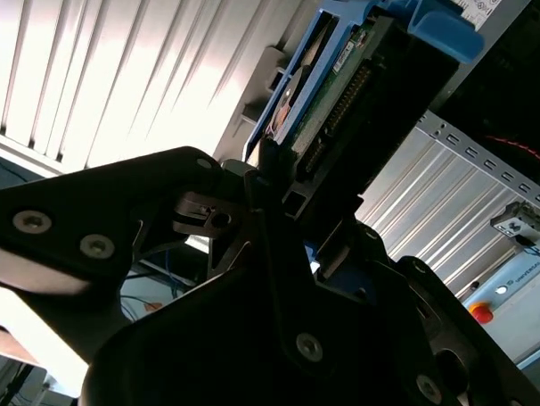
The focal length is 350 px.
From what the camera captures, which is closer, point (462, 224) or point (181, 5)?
point (181, 5)

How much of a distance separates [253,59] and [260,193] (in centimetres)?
36.5

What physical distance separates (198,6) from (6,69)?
0.868ft

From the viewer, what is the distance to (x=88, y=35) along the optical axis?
42.4 cm

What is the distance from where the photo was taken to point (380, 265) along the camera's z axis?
0.11 meters

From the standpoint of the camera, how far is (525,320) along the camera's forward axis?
601 millimetres

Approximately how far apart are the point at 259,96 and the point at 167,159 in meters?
0.36

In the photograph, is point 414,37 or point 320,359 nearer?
point 320,359

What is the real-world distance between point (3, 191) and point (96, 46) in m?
0.44

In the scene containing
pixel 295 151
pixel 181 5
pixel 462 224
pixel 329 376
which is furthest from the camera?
pixel 462 224

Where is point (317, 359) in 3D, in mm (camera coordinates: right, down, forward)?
(9, 30, 67)

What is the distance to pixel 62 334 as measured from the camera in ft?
0.21

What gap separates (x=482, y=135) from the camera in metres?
0.30

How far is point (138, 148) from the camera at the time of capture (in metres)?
0.50

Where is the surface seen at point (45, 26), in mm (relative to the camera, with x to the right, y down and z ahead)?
(-270, -213, 421)

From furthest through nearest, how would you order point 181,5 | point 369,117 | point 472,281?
1. point 472,281
2. point 181,5
3. point 369,117

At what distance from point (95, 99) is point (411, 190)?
45.5 centimetres

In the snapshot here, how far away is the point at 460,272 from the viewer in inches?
23.09

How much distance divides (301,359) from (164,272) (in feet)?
4.63

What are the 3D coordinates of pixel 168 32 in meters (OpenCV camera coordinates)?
(-0.121, -0.204, 0.419)

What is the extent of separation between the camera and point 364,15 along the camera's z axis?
0.418ft

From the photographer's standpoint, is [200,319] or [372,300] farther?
[372,300]

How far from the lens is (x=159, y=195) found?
9.5cm
